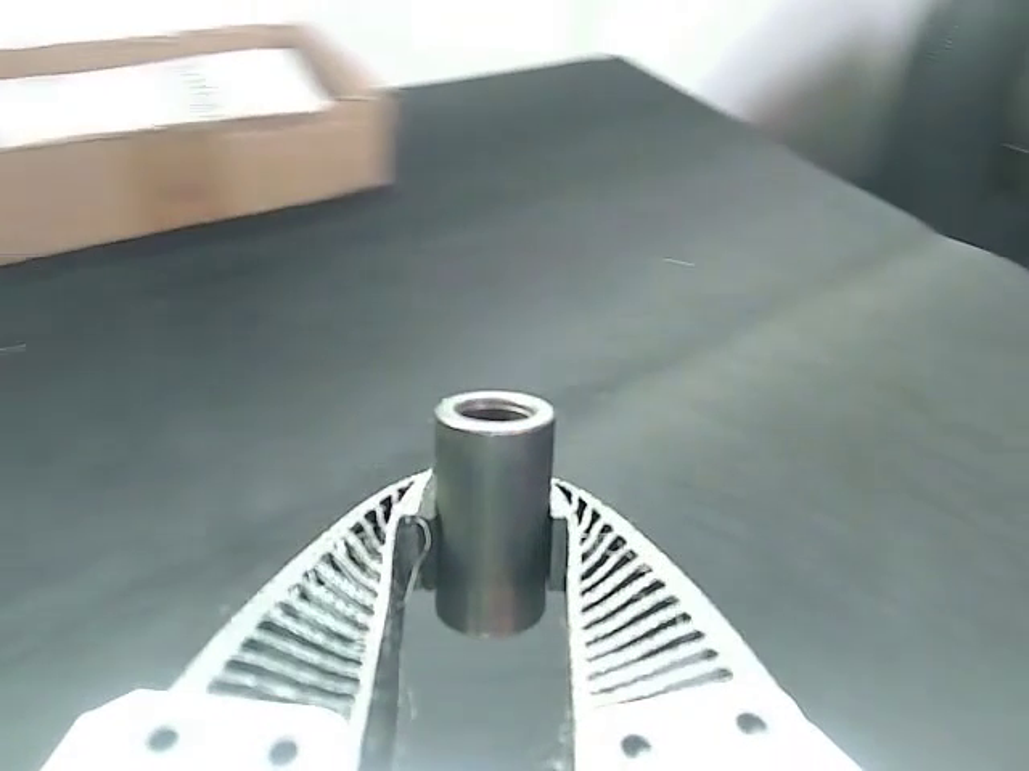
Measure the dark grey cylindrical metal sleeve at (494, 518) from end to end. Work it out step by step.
True size ≈ 4.2 cm
Edge pixels: (494, 392), (494, 635)
Size in the image = 635 - 392 = 243 px
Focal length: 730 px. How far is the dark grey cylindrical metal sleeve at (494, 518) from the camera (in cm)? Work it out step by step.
Distance = focal length × true size / size in the image = 730 × 4.2 / 243 = 12.6 cm
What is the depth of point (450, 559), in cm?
12.4
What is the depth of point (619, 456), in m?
0.295
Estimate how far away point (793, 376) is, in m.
0.331
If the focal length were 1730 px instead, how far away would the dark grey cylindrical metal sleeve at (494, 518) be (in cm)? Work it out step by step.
Distance = focal length × true size / size in the image = 1730 × 4.2 / 243 = 29.9 cm
